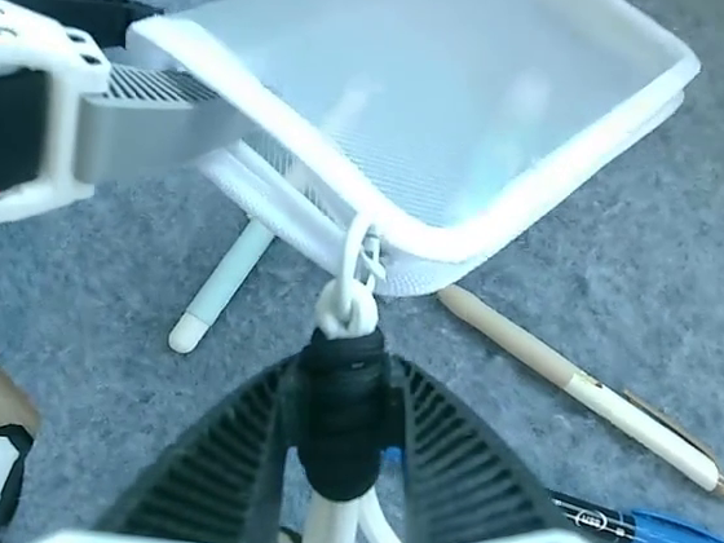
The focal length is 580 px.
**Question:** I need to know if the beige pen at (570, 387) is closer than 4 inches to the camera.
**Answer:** No.

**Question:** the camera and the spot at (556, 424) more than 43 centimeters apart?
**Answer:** No.

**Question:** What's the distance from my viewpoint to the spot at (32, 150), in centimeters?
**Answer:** About 13.1 centimeters.

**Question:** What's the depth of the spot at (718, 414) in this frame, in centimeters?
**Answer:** About 23.4 centimeters.

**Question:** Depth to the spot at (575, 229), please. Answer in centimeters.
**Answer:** About 25.8 centimeters.

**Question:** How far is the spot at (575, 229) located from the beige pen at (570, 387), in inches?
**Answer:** About 2.8 inches.

